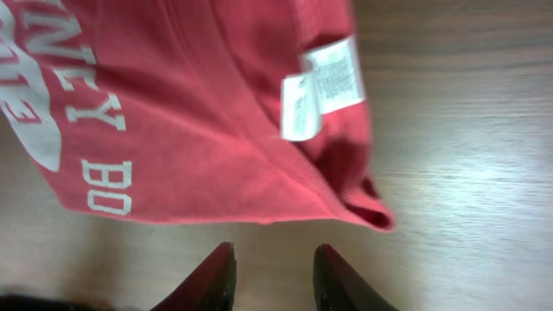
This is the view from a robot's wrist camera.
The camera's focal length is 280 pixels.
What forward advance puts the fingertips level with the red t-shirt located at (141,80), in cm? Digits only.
11.8
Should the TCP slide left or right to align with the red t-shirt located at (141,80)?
left
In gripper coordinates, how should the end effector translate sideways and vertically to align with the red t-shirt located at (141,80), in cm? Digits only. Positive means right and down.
[-9.0, -3.8]
